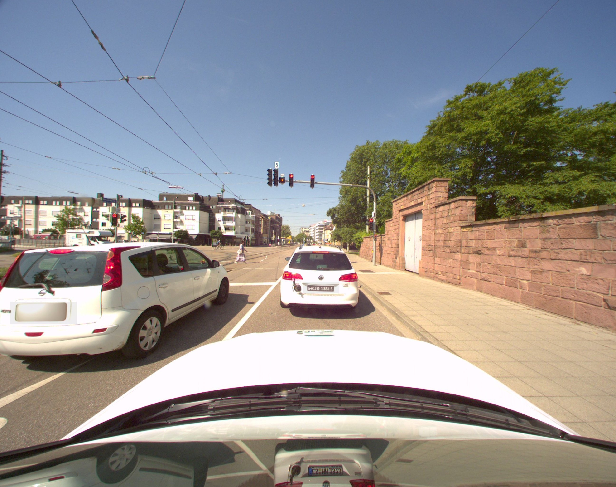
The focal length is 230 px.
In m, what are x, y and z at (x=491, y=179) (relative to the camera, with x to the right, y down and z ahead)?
(10.30, -3.56, 13.22)

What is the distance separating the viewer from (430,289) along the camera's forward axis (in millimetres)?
6729

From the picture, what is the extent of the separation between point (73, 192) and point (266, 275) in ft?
143

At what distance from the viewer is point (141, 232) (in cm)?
5430

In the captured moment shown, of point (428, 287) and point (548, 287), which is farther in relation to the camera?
point (428, 287)

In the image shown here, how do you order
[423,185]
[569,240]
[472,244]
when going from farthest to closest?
[423,185]
[472,244]
[569,240]

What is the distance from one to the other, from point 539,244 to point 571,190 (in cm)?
916

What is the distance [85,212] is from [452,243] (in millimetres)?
86613

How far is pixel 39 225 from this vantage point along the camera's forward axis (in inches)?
2476

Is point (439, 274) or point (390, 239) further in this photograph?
point (390, 239)

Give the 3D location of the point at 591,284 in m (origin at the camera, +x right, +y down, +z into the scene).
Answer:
(4.69, 0.71, 3.87)

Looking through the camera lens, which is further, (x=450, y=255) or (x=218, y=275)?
(x=450, y=255)

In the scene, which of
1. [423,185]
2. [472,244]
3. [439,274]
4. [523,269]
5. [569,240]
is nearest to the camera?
[569,240]

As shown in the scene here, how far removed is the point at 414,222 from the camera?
11.3 m

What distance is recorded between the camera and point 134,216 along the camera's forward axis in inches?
2131

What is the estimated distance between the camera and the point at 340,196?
30.0 m

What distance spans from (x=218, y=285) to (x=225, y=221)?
7159cm

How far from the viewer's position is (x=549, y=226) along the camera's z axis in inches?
180

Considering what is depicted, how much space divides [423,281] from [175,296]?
306 inches

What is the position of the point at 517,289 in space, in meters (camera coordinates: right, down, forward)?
(4.69, 1.07, 5.26)

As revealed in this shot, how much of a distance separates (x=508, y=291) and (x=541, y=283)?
83 centimetres

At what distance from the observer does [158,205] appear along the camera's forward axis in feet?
218

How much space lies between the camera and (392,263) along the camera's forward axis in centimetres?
1341
